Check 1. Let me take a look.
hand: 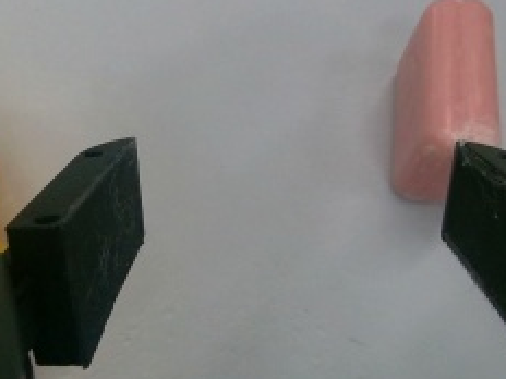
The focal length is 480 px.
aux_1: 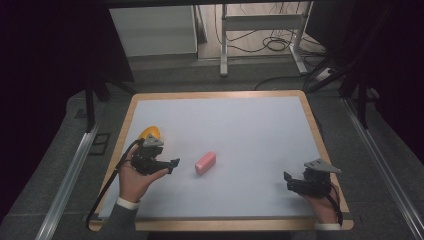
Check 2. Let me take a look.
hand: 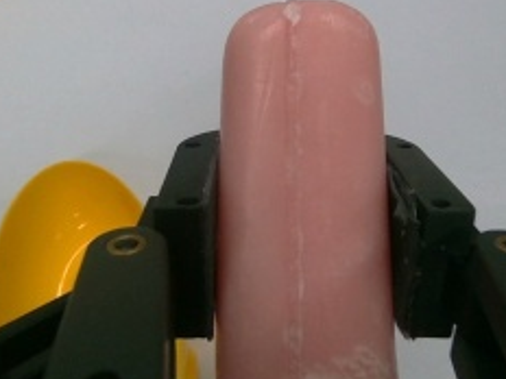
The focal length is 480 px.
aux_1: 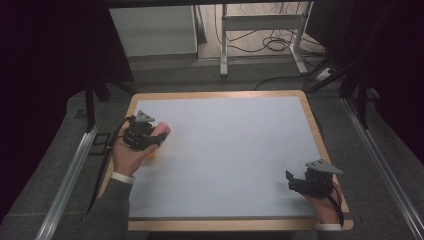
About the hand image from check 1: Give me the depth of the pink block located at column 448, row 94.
17.7cm
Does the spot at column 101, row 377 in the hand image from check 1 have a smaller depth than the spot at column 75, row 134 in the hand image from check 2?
Yes
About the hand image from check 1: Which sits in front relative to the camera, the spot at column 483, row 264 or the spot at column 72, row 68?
The spot at column 483, row 264
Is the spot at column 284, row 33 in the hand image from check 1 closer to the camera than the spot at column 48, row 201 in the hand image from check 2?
No
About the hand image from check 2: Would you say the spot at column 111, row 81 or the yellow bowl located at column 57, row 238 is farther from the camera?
The spot at column 111, row 81
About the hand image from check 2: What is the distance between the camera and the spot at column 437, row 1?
30.4cm
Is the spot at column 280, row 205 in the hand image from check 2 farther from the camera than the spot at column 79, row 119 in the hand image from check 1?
No
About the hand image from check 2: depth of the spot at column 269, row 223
7.4cm
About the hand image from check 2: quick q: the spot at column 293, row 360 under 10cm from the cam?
Yes
